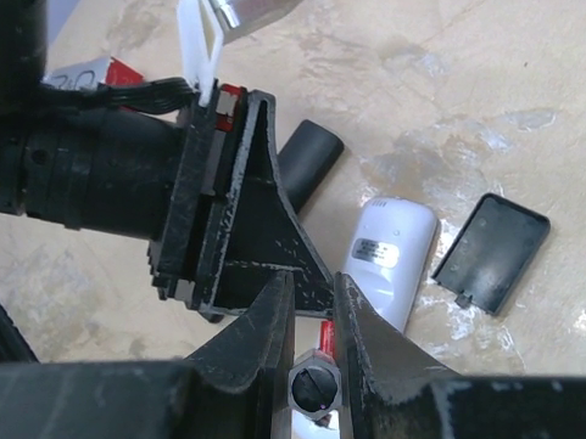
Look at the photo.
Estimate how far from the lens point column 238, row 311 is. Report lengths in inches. 8.6
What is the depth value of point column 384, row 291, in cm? 25.0
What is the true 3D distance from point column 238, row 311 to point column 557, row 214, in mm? 166
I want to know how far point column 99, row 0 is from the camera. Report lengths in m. 0.575
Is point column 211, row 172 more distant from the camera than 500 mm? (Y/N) N
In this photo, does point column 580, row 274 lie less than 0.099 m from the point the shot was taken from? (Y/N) N
